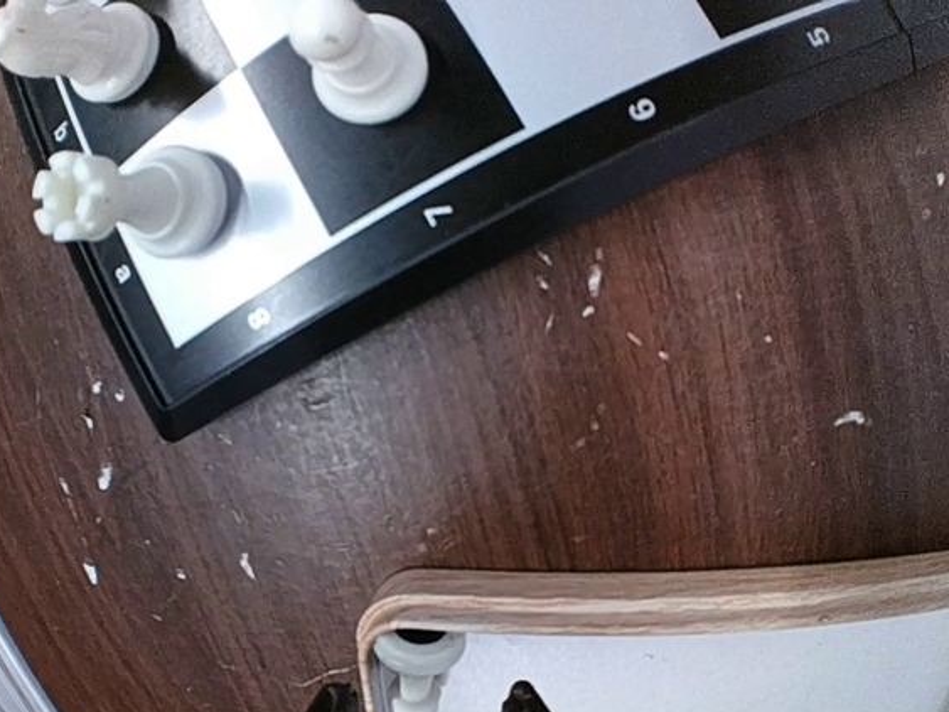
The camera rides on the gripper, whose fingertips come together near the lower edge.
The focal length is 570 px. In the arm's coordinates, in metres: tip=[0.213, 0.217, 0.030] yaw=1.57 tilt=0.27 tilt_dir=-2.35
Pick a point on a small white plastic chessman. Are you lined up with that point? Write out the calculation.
Small white plastic chessman: at (366, 58)
Spot straight below the gripper: (436, 674)
Gap right in the picture ≈ -0.002 m
Gap up in the picture ≈ 0.099 m
Picture right, in the arm's axes = (cos(yaw), sin(yaw)) = (cos(1.57), sin(1.57)) = (0.001, 1.000)
Picture up, in the arm's axes = (-sin(yaw), cos(yaw)) = (-1.000, 0.001)
Move = gap right × picture right + gap up × picture up = -0.002 × (0.001, 1.000) + 0.099 × (-1.000, 0.001) = (-0.099, -0.002) m
New position = tip + move = (0.213, 0.217) + (-0.099, -0.002) = (0.114, 0.215) m
Distance to move = √((-0.099)² + (-0.002)²) = 0.099 m
Lined up (within 0.02 m)? 0.099 ≥ 0.02, so no
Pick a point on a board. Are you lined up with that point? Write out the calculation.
Board: at (562, 108)
Spot straight below the gripper: (436, 674)
Gap right in the picture ≈ 0.021 m
Gap up in the picture ≈ 0.095 m
Picture right, in the arm's axes = (cos(yaw), sin(yaw)) = (cos(1.57), sin(1.57)) = (0.001, 1.000)
Picture up, in the arm's axes = (-sin(yaw), cos(yaw)) = (-1.000, 0.001)
Move = gap right × picture right + gap up × picture up = 0.021 × (0.001, 1.000) + 0.095 × (-1.000, 0.001) = (-0.095, 0.021) m
New position = tip + move = (0.213, 0.217) + (-0.095, 0.021) = (0.118, 0.238) m
Distance to move = √((-0.095)² + 0.021²) = 0.097 m
Lined up (within 0.02 m)? 0.097 ≥ 0.02, so no
